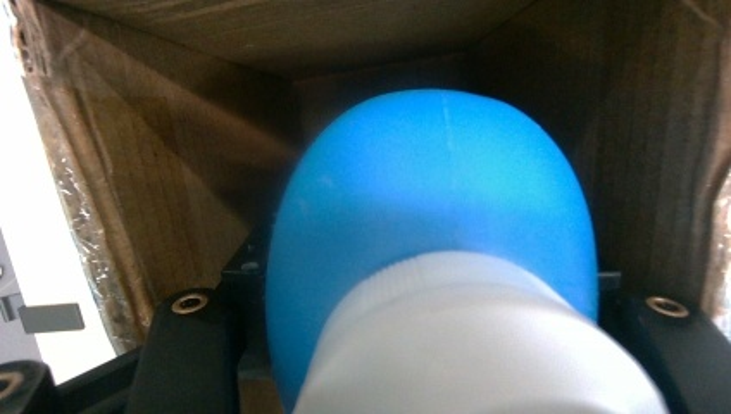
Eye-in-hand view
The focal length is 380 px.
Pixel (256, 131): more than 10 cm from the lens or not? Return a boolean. true
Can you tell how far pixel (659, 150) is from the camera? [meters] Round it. 0.07 m
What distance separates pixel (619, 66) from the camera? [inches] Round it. 3 in
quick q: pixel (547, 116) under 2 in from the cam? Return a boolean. false
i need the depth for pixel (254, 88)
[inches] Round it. 5 in
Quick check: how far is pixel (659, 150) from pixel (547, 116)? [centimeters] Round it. 4 cm
